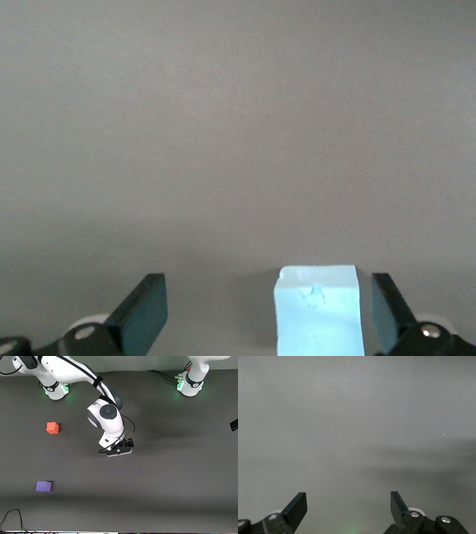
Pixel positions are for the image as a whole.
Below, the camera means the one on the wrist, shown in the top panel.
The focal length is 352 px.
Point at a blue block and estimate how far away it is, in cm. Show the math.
Location: (318, 319)
Edges: (277, 322), (360, 318)
Apparent span = √((360 - 277)² + (322 - 318)²) = 83 px
Physical span ≈ 5.6 cm
Depth = focal length · physical span / apparent span = 352 · 5.6 / 83 = 23.7 cm
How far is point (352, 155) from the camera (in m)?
0.296
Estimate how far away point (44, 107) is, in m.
0.323
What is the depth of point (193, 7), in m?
0.311
